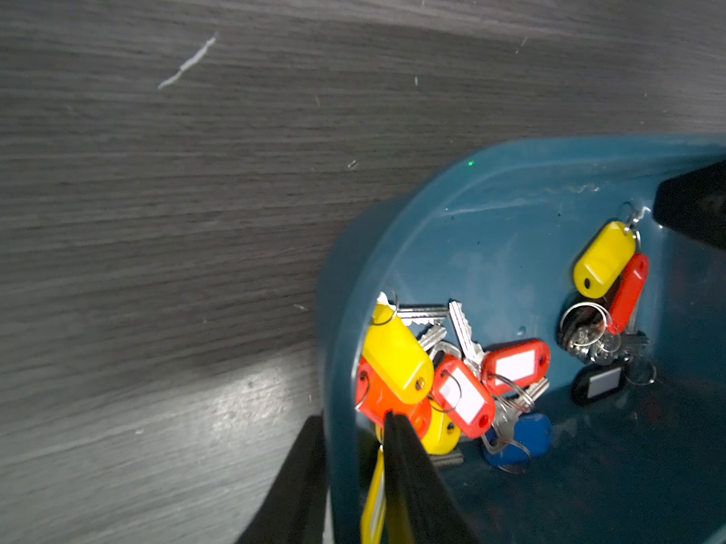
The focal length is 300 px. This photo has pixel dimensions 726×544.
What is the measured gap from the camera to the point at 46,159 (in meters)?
0.081

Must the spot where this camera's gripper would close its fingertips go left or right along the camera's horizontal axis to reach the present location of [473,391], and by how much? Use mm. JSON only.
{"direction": "right", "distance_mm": 52}

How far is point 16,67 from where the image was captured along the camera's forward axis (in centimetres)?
7.6

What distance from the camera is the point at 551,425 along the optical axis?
16.8 cm

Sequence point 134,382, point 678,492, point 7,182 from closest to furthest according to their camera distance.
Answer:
point 7,182 < point 134,382 < point 678,492

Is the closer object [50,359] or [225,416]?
[50,359]

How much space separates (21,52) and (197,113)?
0.142 feet

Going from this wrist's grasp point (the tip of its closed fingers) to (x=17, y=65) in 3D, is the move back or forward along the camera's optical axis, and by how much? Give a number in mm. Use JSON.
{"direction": "back", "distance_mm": 21}

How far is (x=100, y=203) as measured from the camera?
8.8 cm

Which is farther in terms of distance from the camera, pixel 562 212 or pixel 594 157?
pixel 562 212

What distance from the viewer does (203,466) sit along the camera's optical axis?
4.50 inches

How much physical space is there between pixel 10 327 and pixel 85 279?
0.075 feet

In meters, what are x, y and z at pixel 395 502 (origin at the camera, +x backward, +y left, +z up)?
(-0.073, -0.008, -0.051)

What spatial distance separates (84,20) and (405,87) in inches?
4.07

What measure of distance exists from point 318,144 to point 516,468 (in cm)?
16.7

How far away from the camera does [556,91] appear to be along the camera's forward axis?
0.500ft

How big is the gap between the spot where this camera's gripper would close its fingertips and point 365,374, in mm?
21

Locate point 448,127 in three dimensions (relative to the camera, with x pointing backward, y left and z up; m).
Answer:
(-0.132, -0.036, 0.058)

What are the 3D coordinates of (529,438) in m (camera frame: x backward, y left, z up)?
(-0.159, -0.083, -0.078)

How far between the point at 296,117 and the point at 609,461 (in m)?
0.205

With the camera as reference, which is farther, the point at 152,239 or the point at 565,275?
the point at 565,275

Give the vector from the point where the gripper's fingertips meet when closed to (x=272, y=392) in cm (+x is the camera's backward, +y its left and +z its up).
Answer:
(-2.4, 3.1, 0.3)

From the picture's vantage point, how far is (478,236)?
0.137 meters

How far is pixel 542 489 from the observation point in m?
0.145

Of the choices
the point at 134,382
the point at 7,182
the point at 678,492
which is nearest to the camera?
the point at 7,182

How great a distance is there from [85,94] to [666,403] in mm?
291

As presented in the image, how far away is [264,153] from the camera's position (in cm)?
10.4
